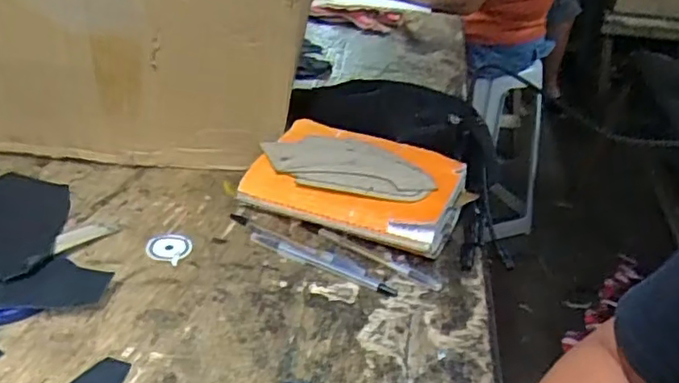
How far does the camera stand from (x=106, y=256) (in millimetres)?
524

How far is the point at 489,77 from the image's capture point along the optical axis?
1.65 metres

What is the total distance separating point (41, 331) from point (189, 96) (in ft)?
0.90

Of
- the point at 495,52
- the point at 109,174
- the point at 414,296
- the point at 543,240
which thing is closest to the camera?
the point at 414,296

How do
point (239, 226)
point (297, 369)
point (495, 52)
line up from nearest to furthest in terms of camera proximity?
point (297, 369) < point (239, 226) < point (495, 52)

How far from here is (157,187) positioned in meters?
0.63

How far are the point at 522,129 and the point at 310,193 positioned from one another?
1.96 m

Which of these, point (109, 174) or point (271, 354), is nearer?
point (271, 354)

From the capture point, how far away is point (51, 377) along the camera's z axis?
0.40m

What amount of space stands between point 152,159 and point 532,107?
1942mm

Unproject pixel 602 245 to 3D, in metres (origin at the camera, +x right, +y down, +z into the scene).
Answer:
(0.883, 0.180, 2.011)

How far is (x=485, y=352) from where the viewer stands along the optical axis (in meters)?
0.46

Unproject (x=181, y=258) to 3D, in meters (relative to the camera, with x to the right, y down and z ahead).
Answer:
(-0.139, 0.059, 0.529)

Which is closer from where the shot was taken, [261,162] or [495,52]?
[261,162]

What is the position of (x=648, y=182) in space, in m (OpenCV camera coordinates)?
(1.068, -0.032, 2.070)

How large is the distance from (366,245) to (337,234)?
0.03 m

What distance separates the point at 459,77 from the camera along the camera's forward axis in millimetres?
1011

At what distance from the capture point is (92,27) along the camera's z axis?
573 millimetres

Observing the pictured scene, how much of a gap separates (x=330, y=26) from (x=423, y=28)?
195 mm

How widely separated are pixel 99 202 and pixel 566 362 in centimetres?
45.3

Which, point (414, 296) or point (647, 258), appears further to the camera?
point (647, 258)

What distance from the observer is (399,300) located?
1.647 ft

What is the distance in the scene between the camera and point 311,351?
0.44 m
